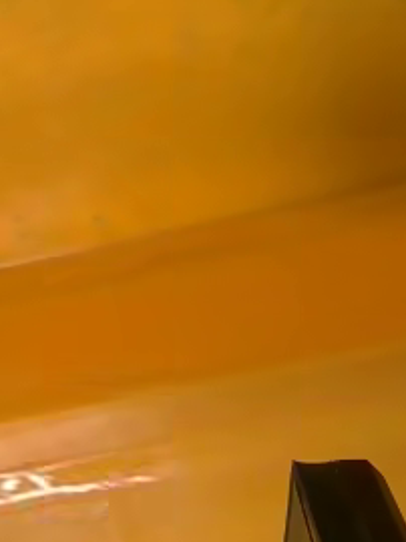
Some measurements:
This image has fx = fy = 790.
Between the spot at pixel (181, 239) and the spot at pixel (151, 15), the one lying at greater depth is the spot at pixel (181, 239).
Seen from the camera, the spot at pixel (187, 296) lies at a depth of 8.8 inches.
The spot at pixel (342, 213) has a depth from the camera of 9.5 inches.
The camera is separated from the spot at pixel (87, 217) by 9.5 inches.
